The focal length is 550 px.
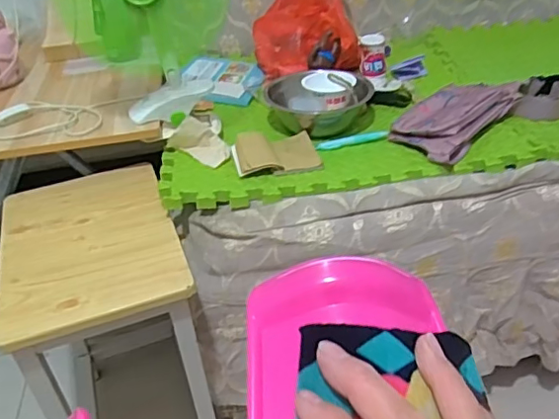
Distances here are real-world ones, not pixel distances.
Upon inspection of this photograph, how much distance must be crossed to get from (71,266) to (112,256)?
0.052 meters

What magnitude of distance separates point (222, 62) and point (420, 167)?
0.584 metres

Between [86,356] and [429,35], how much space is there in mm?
1025

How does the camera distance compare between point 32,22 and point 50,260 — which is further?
point 32,22

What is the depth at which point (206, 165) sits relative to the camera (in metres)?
0.874

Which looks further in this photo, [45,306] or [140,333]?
[140,333]

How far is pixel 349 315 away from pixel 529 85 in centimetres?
89.6

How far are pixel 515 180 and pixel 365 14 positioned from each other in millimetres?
678

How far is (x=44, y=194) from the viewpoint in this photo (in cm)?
87.4

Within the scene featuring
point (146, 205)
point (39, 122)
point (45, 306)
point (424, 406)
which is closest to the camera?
point (424, 406)

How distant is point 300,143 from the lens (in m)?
0.919

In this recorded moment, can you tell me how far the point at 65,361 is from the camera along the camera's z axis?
1.115 metres

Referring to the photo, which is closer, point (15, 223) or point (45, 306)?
point (45, 306)

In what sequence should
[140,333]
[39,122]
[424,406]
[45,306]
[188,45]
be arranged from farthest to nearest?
[188,45] > [140,333] > [39,122] > [45,306] > [424,406]

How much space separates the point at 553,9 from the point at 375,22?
0.466 meters

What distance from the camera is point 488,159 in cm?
84.0

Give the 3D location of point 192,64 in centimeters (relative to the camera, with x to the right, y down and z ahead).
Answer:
(-19.4, -32.1, 123.1)

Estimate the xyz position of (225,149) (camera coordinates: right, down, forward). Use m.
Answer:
(-0.089, -0.099, 0.917)

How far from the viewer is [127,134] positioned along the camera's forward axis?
2.921ft

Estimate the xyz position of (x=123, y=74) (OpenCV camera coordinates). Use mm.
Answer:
(-311, -269, 1107)

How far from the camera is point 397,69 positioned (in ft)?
3.822

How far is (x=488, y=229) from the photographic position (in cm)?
82.9

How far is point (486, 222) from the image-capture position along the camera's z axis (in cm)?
82.3
